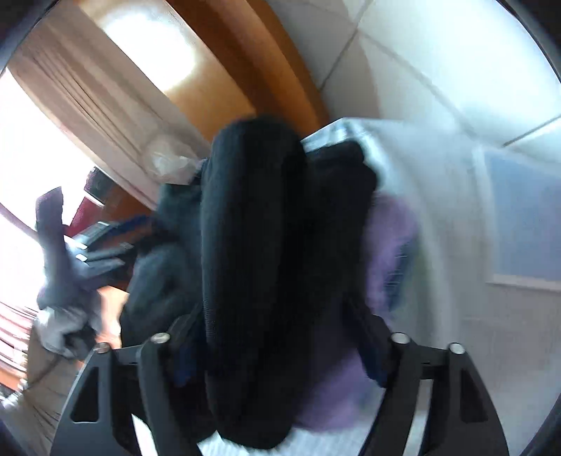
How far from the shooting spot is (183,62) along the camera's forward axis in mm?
413

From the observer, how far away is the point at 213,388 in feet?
0.252

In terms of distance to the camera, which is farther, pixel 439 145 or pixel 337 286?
pixel 439 145

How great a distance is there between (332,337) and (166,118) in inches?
49.87

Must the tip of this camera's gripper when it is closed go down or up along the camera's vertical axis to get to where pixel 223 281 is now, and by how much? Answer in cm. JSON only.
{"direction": "up", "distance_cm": 1.9}

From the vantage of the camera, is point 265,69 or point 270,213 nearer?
point 270,213

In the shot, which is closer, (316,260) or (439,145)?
(316,260)

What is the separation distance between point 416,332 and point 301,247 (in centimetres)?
14.0

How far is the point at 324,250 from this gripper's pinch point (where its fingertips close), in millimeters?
43

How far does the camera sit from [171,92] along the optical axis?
0.541m

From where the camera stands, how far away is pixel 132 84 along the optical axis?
0.728 metres

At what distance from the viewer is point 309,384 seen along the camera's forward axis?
0.298 feet

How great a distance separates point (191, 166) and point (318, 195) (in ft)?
3.318

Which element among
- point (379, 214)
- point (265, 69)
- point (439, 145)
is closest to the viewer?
point (379, 214)

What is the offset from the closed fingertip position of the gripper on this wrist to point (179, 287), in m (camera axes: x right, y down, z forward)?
(-0.080, 0.004, 0.029)

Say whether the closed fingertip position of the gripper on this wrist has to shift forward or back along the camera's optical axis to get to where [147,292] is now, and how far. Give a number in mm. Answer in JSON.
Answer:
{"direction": "forward", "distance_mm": 34}

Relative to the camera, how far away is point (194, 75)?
454mm

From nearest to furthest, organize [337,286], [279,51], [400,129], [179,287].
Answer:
[337,286]
[179,287]
[400,129]
[279,51]

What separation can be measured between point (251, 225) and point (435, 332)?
0.180 metres

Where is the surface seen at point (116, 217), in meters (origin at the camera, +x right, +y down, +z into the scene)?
(-0.960, -0.116, 1.029)

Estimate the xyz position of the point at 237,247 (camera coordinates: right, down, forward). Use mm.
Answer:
(-15, 4, 80)

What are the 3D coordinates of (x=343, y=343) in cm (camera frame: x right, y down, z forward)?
(3.4, 5.5, 9.9)

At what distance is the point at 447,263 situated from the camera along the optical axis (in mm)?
157

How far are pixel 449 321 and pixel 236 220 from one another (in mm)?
193

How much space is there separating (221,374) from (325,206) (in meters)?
0.098

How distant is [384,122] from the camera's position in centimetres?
27.6

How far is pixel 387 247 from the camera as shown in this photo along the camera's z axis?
0.120m
